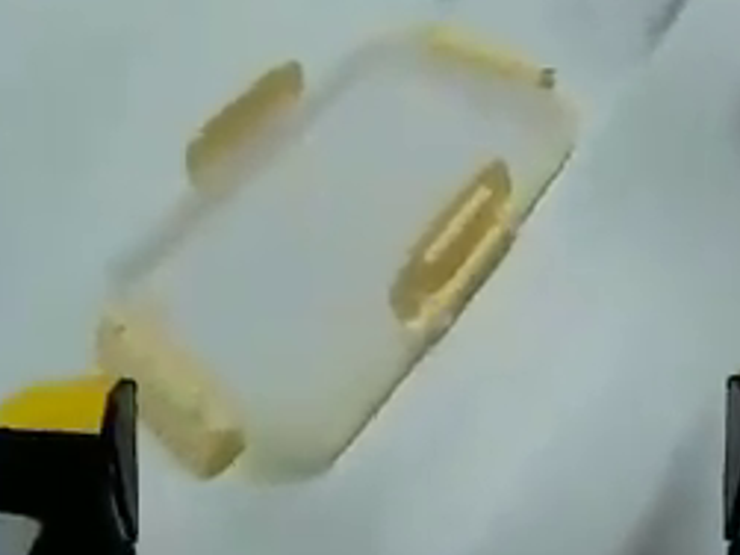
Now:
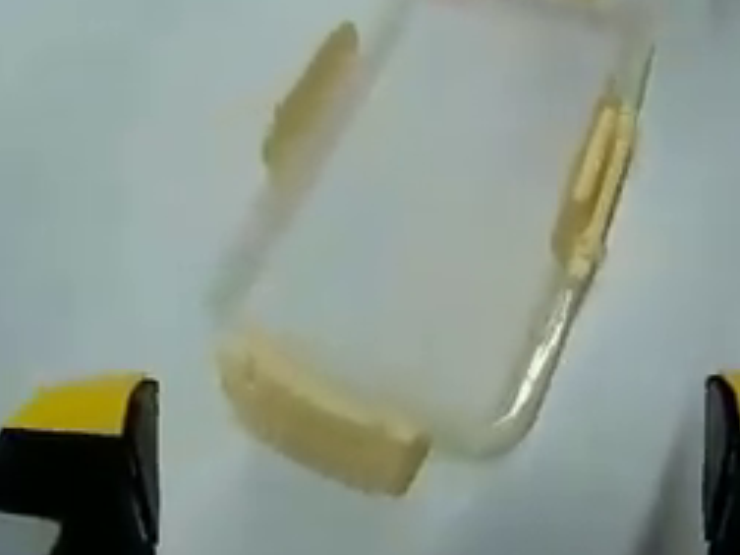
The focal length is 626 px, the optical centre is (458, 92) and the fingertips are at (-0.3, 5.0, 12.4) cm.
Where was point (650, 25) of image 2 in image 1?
[574, 123]
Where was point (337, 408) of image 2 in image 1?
[174, 385]
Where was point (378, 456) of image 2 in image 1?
[195, 436]
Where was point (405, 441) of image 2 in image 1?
[219, 431]
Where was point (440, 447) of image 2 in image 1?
[255, 447]
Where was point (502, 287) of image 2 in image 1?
[348, 328]
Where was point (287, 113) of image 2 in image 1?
[216, 129]
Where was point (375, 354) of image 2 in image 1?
[228, 354]
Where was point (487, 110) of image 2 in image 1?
[397, 169]
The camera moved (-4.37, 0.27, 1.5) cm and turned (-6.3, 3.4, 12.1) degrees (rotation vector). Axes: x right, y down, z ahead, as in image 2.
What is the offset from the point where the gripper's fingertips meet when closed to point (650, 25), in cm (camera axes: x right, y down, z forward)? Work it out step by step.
Same point in image 1: (574, 123)
Lens distortion: small
With the camera's turn undone = (574, 123) rotated by (6.3, -3.4, -12.1) degrees = (533, 34)
Disparity in x = 533 − 650 = -117 px
Pixels from centre = 533 − 458 = 75 px
Depth = (focal length × move right − pixels from centre × move ahead) ÷ disparity = (626 × (-4.37) − 75 × 1.5) ÷ (-117) = (-2735.62 − 112.5) ÷ (-117) = -2848.12 ÷ (-117) = 24.3 cm
Right of the camera ≈ 7.7 cm
Down from the camera ≈ -2.7 cm
From the fingertips = (right, down, depth) − fingertips = (7.7, -2.7, 24.3) − (-0.3, 5.0, 12.4) = (8.0, -7.7, 11.9) cm
Between the fingers? no
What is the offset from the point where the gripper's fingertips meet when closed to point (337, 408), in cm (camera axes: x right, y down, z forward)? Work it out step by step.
Same point in image 1: (174, 385)
Lens distortion: too large to triangulate
Depth ≈ 15.3 cm
Right of the camera ≈ -3.3 cm
Down from the camera ≈ 8.6 cm
From the fingertips = (right, down, depth) − fingertips = (-3.3, 8.6, 15.3) − (-0.3, 5.0, 12.4) = (-3.0, 3.6, 2.9) cm
Between the fingers? no
